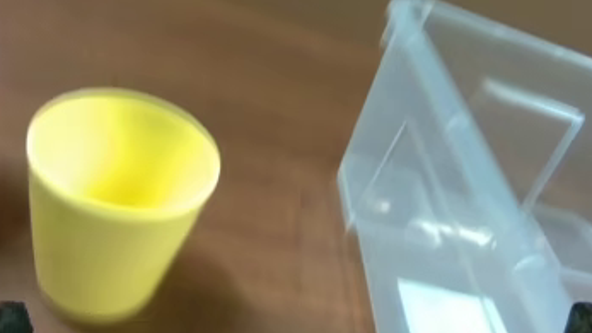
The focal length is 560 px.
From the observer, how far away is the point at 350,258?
0.352m

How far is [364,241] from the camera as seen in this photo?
14.30 inches

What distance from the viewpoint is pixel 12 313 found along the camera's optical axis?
92 millimetres

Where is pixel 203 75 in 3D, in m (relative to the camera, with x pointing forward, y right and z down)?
(0.454, -0.076, -0.075)

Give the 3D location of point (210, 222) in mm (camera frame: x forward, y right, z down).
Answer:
(331, -50, 33)

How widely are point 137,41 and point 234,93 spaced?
0.094 meters

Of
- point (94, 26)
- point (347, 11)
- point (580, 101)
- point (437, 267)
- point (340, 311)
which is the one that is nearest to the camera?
point (340, 311)

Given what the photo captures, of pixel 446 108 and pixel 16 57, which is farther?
pixel 16 57

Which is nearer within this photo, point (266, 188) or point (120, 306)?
point (120, 306)

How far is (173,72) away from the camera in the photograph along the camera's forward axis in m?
0.441

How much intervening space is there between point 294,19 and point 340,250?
0.323 m

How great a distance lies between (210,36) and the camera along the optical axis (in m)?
0.511

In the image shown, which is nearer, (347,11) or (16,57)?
(16,57)

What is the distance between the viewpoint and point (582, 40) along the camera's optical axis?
0.611 m

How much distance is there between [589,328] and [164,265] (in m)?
0.193

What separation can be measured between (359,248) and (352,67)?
0.857 ft

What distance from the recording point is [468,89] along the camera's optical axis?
392 mm

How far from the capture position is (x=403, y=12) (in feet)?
1.090

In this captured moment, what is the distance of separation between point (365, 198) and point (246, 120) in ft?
0.390

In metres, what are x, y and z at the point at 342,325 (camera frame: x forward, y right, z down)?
(0.308, 0.025, 0.086)

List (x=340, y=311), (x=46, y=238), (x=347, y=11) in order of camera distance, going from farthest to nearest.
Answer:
(x=347, y=11) → (x=340, y=311) → (x=46, y=238)

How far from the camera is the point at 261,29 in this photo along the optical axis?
561mm

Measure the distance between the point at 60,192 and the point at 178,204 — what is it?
2.90 inches
